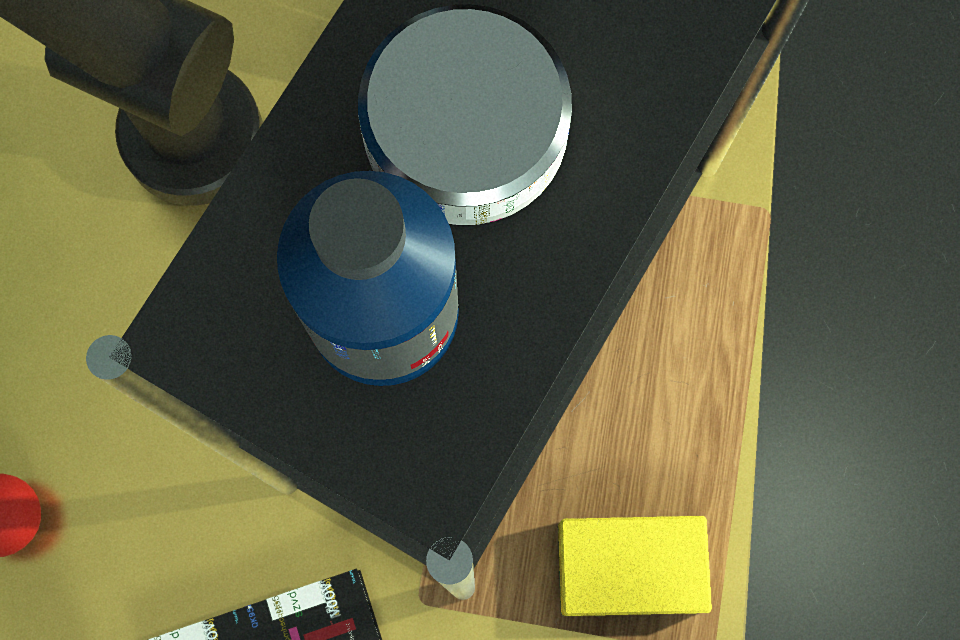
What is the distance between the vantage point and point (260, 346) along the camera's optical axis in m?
0.54

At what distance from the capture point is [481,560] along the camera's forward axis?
1.04 metres

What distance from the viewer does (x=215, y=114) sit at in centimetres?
103.3

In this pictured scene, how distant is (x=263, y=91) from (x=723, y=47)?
62.6 centimetres

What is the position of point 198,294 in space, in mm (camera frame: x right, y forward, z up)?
(-115, 547, 10)

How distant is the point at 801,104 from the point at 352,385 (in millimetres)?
1553

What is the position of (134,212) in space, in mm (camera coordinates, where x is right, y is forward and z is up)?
(-283, 1100, 88)

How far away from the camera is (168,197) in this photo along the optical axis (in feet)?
3.55

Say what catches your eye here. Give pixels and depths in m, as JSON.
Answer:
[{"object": "sponge", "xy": [634, 566], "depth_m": 1.004}, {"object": "bottle", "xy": [371, 276], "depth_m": 0.431}]

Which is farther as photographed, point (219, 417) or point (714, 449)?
point (714, 449)

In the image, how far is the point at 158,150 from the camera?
1049 millimetres

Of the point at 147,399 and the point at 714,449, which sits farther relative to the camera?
the point at 714,449

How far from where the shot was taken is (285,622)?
999 mm

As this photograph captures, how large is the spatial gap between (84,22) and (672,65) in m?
0.38

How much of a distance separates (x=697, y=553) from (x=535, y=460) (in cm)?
14.3

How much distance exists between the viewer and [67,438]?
106.0 cm

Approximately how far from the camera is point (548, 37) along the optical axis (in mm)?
571

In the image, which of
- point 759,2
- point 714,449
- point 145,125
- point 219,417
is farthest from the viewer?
point 714,449
